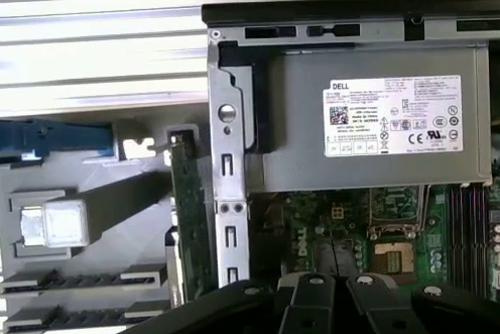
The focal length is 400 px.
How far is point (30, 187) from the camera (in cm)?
36.9
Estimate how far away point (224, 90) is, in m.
0.206
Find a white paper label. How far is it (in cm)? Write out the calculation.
Position in the image: (391, 114)
Edge pixels: (323, 118), (460, 113)
Size in the image = sqrt((460 - 323)^2 + (118 - 113)^2) = 137 px
Real size: about 7.7 cm
Distance from the camera = focal length * real size / size in the image = 400 * 7.7 / 137 = 22.5 cm
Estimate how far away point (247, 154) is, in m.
0.214
